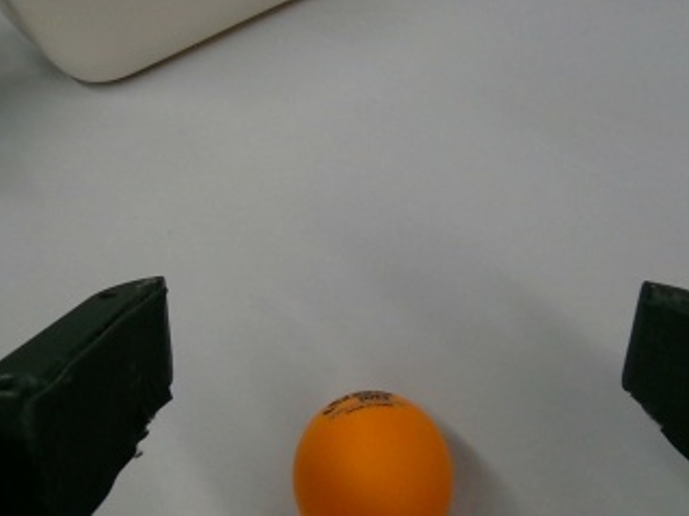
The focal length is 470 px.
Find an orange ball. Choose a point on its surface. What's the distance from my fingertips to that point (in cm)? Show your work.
Where the fingertips would meet: pixel (386, 284), depth ≈ 11.2 cm
Orange ball: pixel (374, 456), depth ≈ 10.9 cm
Forward = object depth − fingertip depth = 10.9 − 11.2 = -0.3 cm
Right of the fingertips ≈ -0.3 cm
Down from the fingertips ≈ 4.0 cm
Straight-line distance = √(forward² + right² + down²) = √((-0.3)² + (-0.3)² + 4.0²) = 4.0 cm
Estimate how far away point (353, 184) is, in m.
0.213
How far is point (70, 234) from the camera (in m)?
0.212
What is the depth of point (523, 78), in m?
0.248
